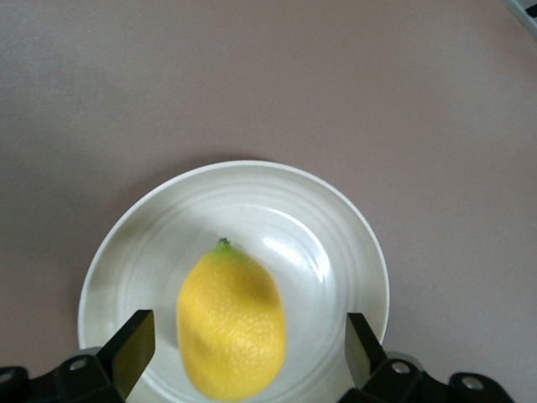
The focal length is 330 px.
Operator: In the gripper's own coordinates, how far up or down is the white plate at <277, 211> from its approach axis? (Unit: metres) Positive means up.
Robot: 0.052
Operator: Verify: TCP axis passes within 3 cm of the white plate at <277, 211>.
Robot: Nope.
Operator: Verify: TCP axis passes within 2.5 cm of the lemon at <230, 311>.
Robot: Yep.
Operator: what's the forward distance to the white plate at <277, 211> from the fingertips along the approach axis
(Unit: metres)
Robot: 0.061
